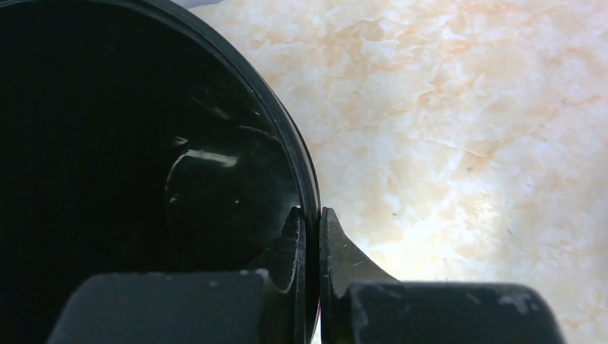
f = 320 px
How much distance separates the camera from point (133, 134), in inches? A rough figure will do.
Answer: ~8in
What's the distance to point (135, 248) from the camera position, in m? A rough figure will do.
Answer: ~0.22m
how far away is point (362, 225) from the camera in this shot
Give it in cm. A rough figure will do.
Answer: ~39cm
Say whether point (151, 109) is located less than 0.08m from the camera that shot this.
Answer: no
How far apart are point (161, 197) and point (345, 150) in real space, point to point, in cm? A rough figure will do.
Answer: ~23cm
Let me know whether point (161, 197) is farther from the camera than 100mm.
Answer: yes
